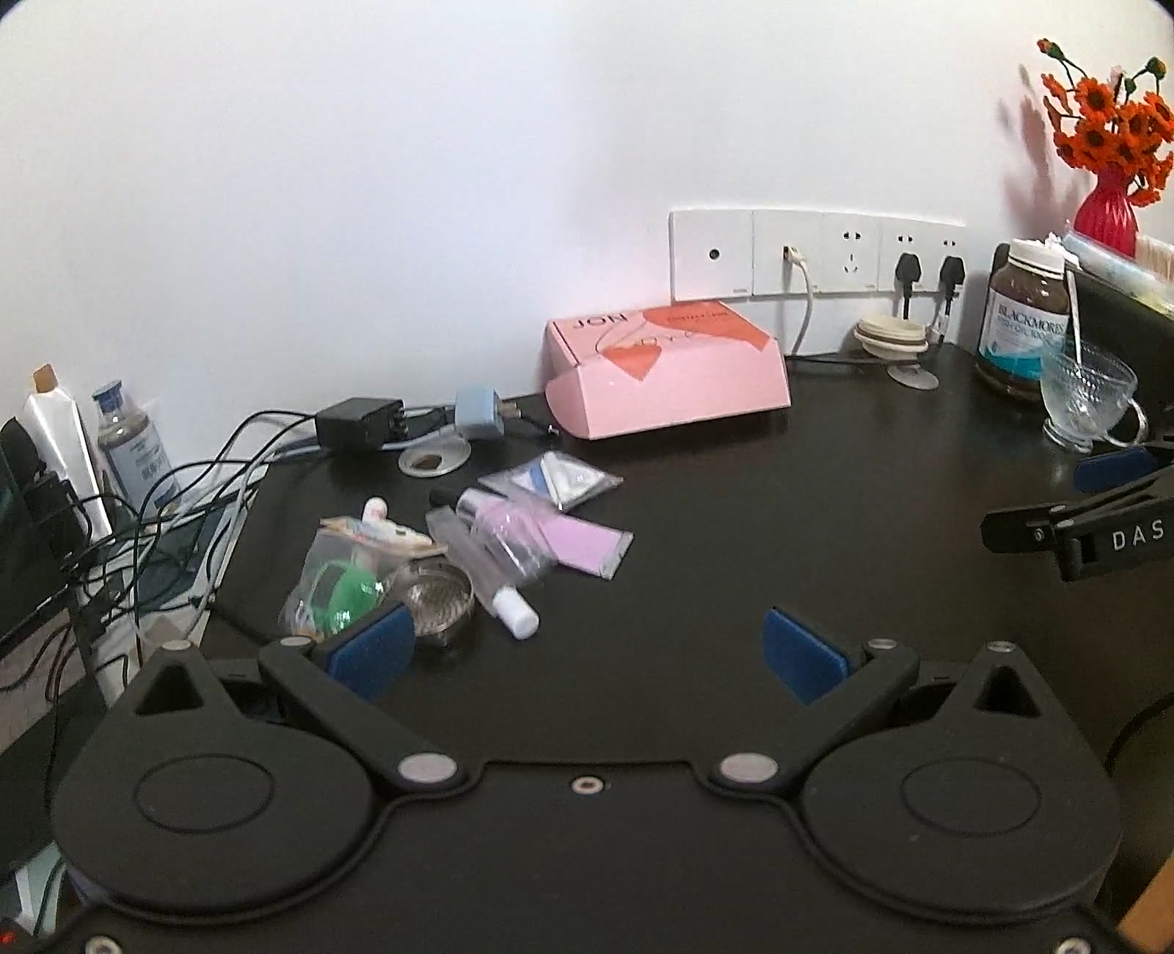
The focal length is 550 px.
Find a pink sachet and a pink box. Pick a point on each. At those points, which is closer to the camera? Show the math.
Pink sachet: at (580, 542), depth ≈ 31.6 cm
Pink box: at (665, 379), depth ≈ 40.6 cm
Comparison: 31.6 < 40.6
Answer: pink sachet
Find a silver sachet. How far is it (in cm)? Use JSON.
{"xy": [555, 478], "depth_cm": 36.3}
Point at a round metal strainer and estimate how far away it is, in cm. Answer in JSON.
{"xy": [439, 595], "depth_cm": 27.4}
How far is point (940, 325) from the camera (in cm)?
55.7
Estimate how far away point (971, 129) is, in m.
0.45
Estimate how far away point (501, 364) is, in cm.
50.0
